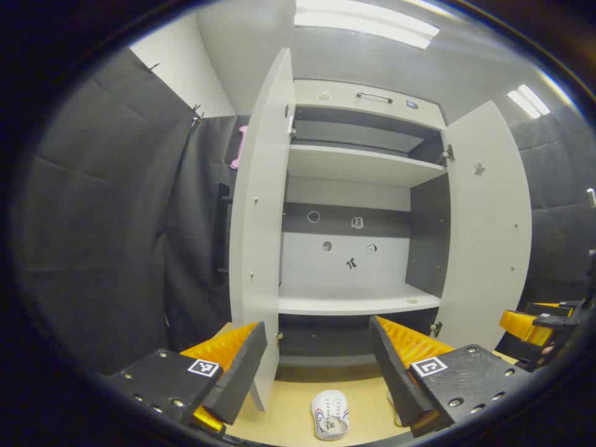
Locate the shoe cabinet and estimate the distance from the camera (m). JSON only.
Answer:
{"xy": [355, 185], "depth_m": 0.763}

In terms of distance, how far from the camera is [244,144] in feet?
0.712

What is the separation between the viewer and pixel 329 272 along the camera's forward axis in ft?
2.476

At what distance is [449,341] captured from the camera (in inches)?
13.35

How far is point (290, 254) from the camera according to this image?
766mm

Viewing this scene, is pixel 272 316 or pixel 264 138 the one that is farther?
pixel 272 316

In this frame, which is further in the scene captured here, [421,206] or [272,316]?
[421,206]

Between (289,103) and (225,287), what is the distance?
2.861 feet

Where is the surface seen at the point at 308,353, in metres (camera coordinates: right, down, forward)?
(0.022, 0.472, 0.506)

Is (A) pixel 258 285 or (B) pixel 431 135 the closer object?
(A) pixel 258 285

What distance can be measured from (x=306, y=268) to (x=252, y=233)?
54.8 centimetres

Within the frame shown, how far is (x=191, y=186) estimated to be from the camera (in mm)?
897

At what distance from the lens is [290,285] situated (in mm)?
671

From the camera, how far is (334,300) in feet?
1.716

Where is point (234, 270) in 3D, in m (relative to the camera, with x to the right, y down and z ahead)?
(-0.073, 0.060, 0.210)

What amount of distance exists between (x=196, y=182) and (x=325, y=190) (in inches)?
25.56

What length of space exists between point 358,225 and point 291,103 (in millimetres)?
554

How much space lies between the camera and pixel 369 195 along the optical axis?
758mm
